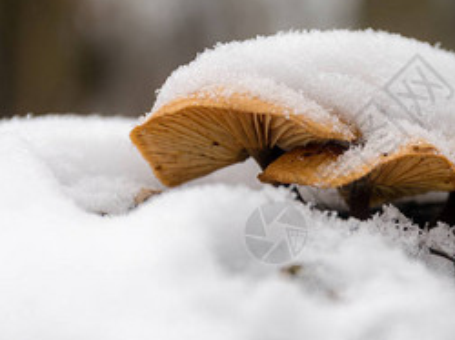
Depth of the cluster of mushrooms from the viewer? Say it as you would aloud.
nineteen centimetres
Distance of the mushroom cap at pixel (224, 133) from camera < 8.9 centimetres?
no
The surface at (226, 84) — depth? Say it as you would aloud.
eighteen centimetres
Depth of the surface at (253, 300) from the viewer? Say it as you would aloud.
sixteen centimetres
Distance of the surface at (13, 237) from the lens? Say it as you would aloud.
seventeen centimetres
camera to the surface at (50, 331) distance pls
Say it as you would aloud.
fifteen centimetres
